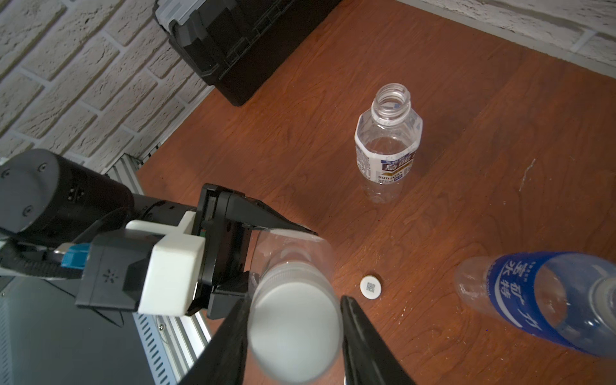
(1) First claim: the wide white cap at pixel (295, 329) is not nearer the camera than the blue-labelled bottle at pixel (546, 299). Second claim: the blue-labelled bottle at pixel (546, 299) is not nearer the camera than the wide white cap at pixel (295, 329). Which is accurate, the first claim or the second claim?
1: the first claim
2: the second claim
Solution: 2
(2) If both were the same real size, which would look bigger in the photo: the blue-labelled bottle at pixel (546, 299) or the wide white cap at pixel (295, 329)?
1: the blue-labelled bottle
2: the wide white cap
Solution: 2
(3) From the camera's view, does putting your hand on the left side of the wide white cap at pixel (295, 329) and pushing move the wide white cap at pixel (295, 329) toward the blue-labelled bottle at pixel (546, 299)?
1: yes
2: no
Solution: 1
